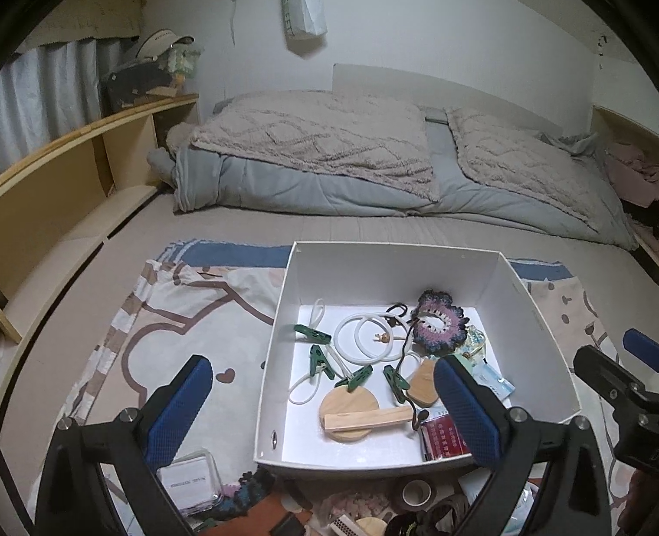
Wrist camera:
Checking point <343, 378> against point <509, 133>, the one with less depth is point <343, 378>.
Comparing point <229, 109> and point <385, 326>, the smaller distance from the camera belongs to point <385, 326>.
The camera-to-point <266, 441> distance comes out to seven inches.
